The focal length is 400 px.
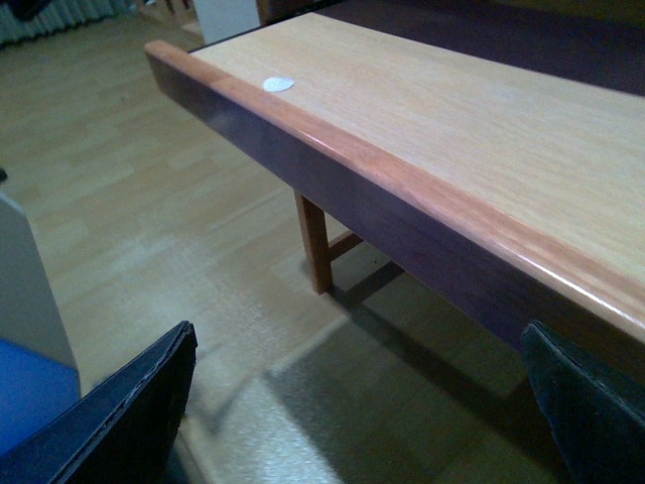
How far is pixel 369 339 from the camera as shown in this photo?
93.5cm

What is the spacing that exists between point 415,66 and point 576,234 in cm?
21.3

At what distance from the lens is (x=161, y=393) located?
81mm

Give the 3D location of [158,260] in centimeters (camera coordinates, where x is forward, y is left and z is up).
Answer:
(121.0, 49.5, -4.2)

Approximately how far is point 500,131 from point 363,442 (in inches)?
27.46

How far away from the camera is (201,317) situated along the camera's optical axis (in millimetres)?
1037

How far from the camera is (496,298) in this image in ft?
0.519

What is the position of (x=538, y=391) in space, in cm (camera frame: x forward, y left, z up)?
(9.4, -5.1, -3.4)

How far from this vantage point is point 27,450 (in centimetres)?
6.0

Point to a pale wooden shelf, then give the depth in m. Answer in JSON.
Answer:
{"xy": [454, 111], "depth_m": 0.269}

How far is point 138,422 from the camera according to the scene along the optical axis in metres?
0.073

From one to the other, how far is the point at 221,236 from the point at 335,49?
951 millimetres

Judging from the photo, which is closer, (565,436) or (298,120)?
(565,436)

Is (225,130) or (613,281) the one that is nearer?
(613,281)

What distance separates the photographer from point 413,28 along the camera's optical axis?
39.5 cm

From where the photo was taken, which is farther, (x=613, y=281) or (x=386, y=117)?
(x=386, y=117)

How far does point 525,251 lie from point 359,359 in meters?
0.801

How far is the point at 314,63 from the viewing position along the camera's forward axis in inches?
13.96
